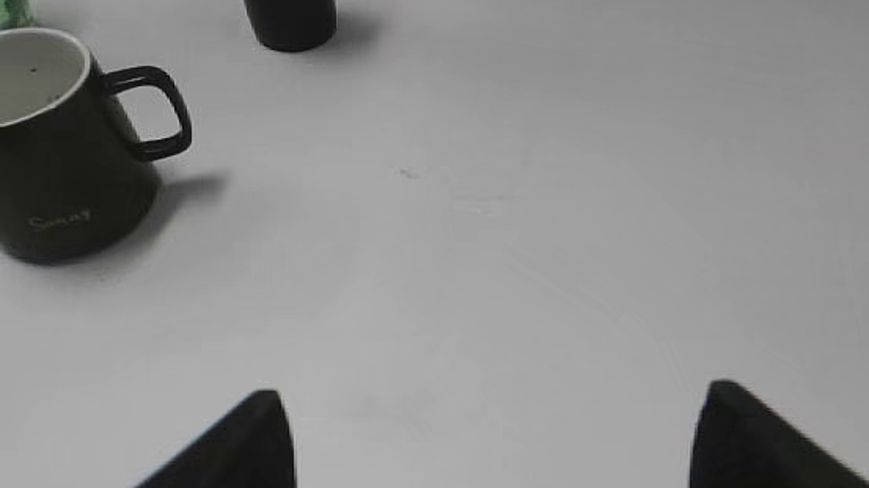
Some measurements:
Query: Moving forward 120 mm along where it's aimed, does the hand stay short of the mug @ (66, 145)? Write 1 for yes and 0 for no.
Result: 1
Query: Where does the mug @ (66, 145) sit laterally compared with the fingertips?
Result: Seen from the wrist camera, the mug @ (66, 145) is offset from the fingertips by 19.5 cm left.
